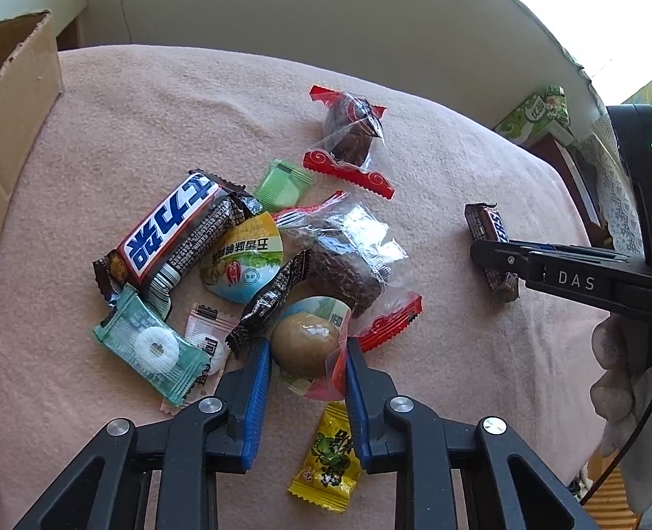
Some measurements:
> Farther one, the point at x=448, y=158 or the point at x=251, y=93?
point at x=448, y=158
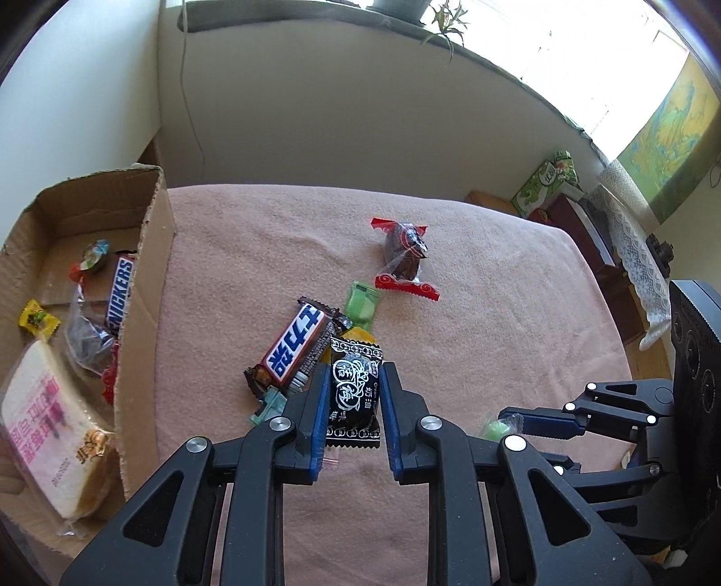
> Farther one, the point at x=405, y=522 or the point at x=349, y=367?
point at x=405, y=522
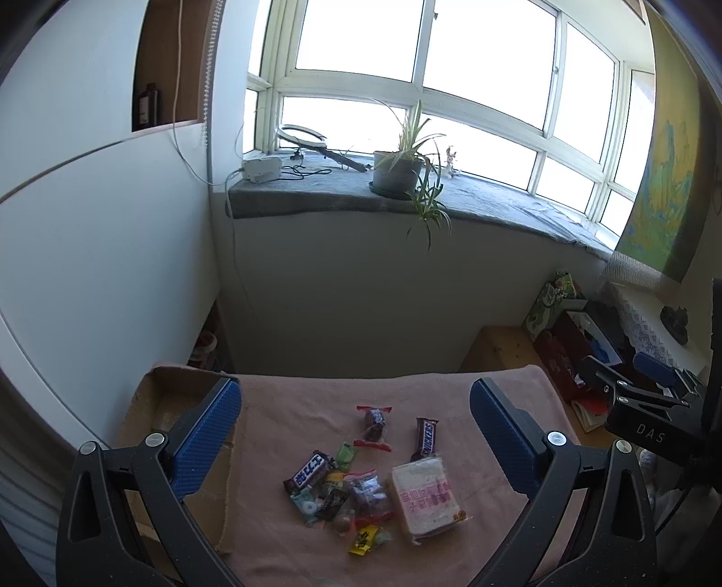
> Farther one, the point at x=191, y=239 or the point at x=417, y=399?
point at x=191, y=239
